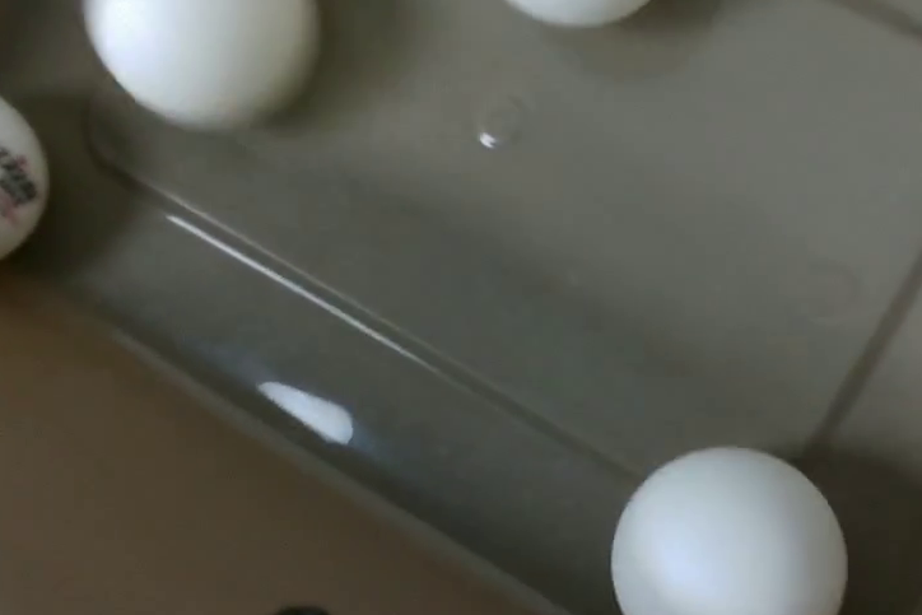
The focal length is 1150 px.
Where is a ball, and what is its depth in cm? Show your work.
Location: (730, 543)
Opposite edges: (611, 565), (846, 565)
Size in the image = 846 - 611 = 235 px
Actual size ≈ 3.9 cm
Distance from the camera = focal length × actual size / size in the image = 1150 × 3.9 / 235 = 19.1 cm
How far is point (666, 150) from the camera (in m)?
0.23
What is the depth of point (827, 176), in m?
0.22
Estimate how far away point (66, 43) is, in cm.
25.8
